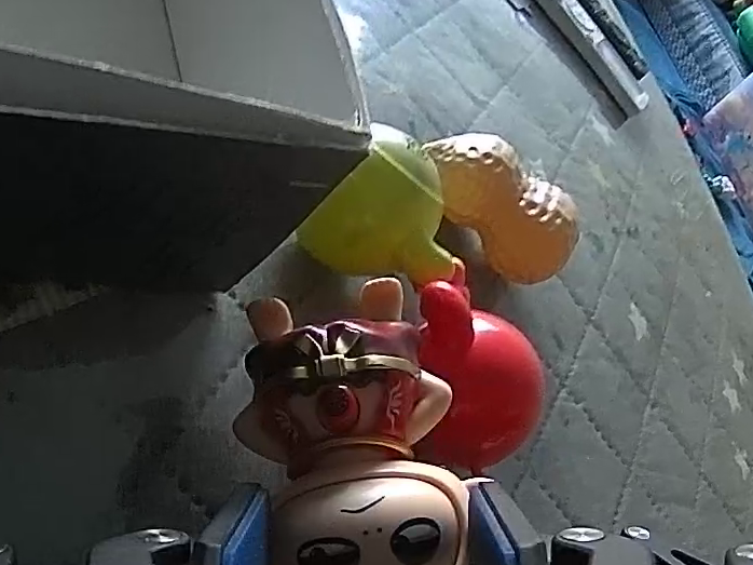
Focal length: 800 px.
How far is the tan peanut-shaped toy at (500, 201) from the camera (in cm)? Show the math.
True size ~ 7.1 cm
Edge pixels: (439, 140), (563, 264)
Size in the image = sqrt((563 - 439)**2 + (264 - 140)**2) = 175 px
Distance = focal length * true size / size in the image = 800 * 7.1 / 175 = 32.5 cm
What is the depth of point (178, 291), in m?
0.227
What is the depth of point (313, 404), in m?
0.170
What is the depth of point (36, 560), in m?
0.164
